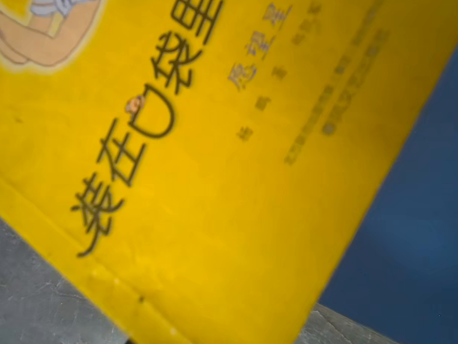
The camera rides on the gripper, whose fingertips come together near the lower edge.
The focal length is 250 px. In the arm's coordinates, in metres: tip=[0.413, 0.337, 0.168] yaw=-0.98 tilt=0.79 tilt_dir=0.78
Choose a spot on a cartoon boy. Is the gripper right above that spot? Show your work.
Cartoon boy: pixel (23, 43)
Where the gripper would land: (205, 342)
Gap right in the image ≈ -0.051 m
Gap up in the image ≈ 0.088 m
Image right, in the arm's axes = (cos(yaw), sin(yaw)) = (cos(-0.98), sin(-0.98)) = (0.557, -0.830)
Image up, in the arm's axes = (-sin(yaw), cos(yaw)) = (0.830, 0.557)
Move = gap right × image right + gap up × image up = -0.051 × (0.557, -0.830) + 0.088 × (0.830, 0.557) = (0.045, 0.091) m
Target = tip + move = (0.413, 0.337) + (0.045, 0.091) = (0.458, 0.428) m
Length of the move = √(0.045² + 0.091²) = 0.102 m
Lined up (within 0.02 m)? 0.102 ≥ 0.02, so no
